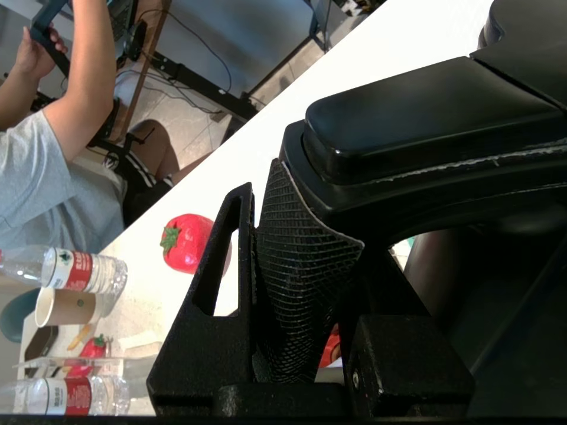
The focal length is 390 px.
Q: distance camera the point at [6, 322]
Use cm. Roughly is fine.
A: 111
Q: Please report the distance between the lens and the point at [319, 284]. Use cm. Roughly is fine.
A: 9
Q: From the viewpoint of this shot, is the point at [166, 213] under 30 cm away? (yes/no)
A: No
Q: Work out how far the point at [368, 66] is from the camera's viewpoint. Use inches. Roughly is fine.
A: 16
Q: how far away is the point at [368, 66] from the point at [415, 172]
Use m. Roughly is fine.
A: 0.35
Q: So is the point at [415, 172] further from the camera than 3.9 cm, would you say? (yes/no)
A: Yes
